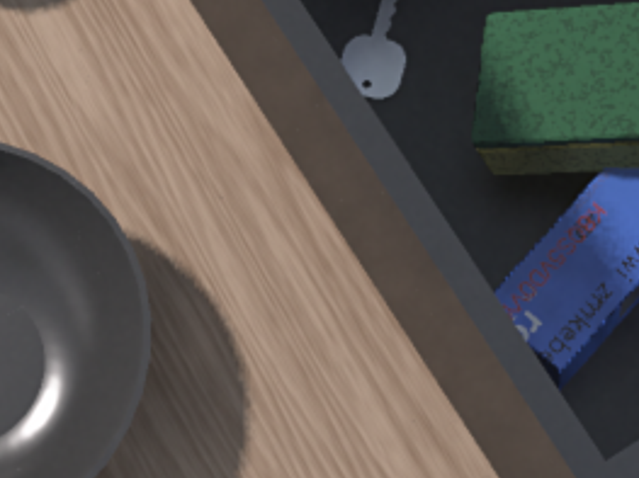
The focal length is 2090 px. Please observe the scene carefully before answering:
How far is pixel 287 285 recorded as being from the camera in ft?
2.944

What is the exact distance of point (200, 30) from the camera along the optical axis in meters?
0.934

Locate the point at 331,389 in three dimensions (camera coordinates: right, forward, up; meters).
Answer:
(0.005, 0.883, -0.063)

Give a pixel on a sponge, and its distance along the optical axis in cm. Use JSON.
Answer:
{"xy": [574, 93], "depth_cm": 84.7}

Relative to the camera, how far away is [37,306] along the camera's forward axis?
0.899 m

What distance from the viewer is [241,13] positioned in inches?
30.46

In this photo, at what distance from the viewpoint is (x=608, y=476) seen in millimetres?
642

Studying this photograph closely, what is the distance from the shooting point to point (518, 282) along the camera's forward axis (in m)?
0.845

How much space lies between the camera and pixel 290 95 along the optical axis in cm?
77.9

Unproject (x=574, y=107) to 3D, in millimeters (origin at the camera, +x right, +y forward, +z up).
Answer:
(103, 844, 53)

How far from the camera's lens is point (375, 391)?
881mm
